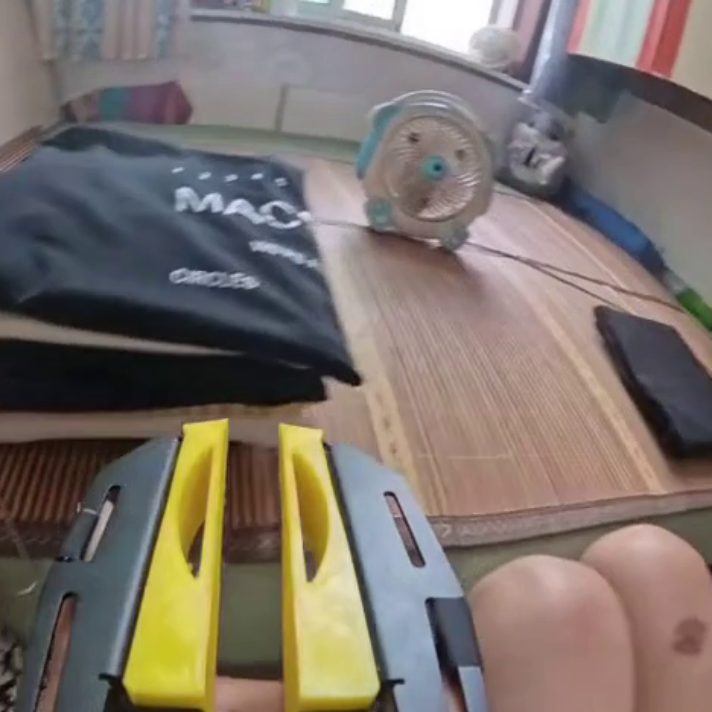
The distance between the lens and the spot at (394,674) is 5.8 cm.
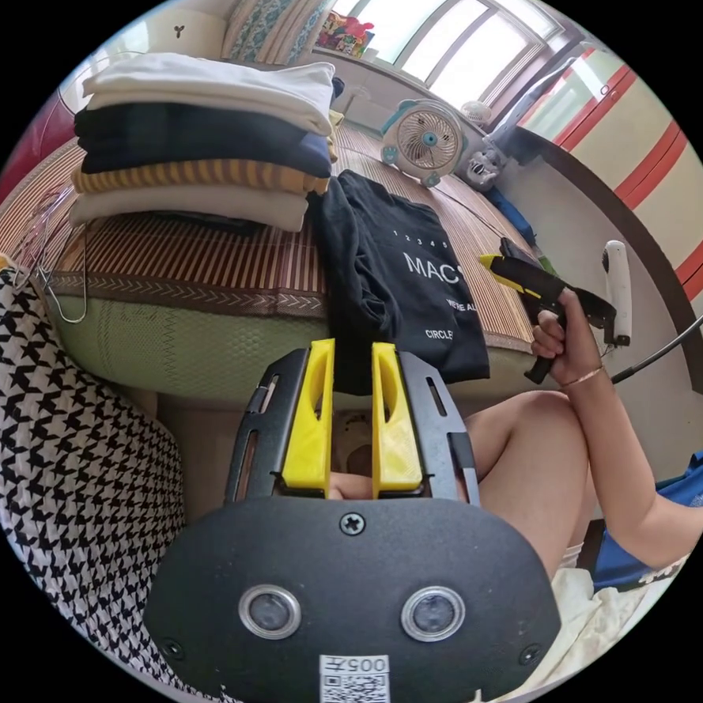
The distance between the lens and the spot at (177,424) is 46.0 cm.
